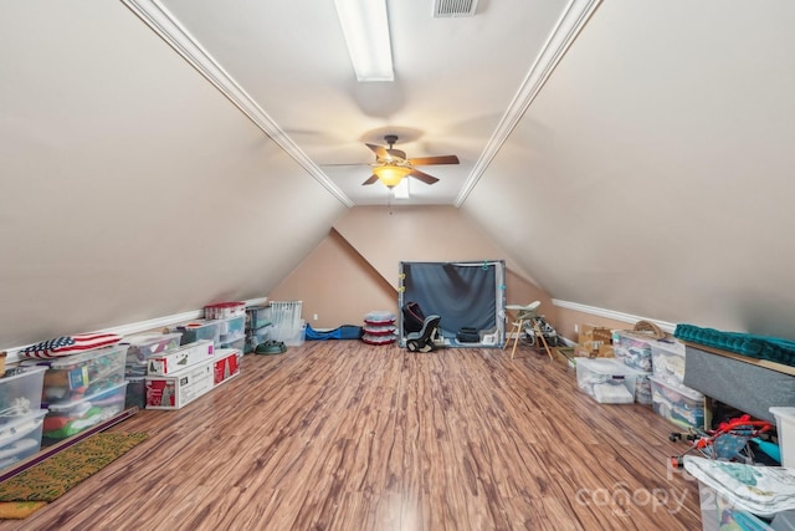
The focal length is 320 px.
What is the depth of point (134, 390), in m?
3.25
